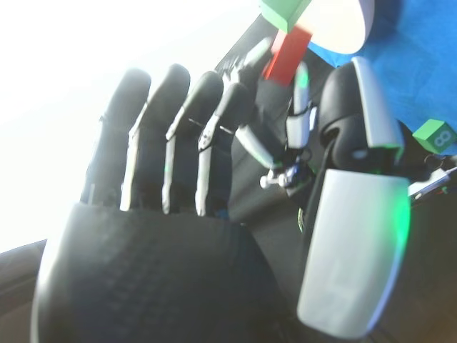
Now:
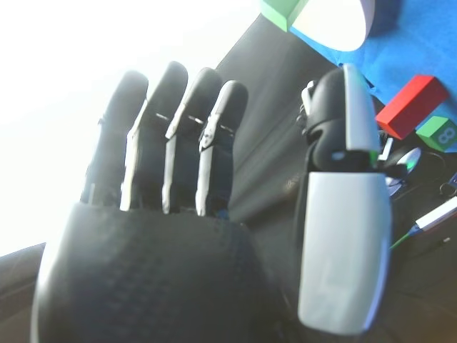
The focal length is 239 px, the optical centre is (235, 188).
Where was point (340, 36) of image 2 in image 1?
[339, 39]
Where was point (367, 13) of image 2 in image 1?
[366, 15]
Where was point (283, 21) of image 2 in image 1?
[284, 23]
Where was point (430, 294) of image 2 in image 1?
[424, 295]
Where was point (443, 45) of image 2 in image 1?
[441, 50]
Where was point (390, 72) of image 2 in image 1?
[388, 75]
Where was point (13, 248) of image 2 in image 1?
[6, 246]
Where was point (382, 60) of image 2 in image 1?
[380, 63]
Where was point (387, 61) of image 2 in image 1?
[385, 65]
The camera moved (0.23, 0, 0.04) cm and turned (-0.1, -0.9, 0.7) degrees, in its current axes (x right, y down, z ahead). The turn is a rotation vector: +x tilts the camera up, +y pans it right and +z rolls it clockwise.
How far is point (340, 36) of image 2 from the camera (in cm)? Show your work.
Match in image 1: (339, 39)
Lens distortion: small
Corrected for the turn = (339, 39) rotated by (0.1, 0.9, -0.7) degrees = (342, 36)
Shift in x = 342 - 340 = 2 px, too small to triangulate
Estimated depth: about 23.6 cm
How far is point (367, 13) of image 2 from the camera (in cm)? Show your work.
Match in image 1: (366, 15)
Lens distortion: too large to triangulate
Estimated depth: about 17.6 cm
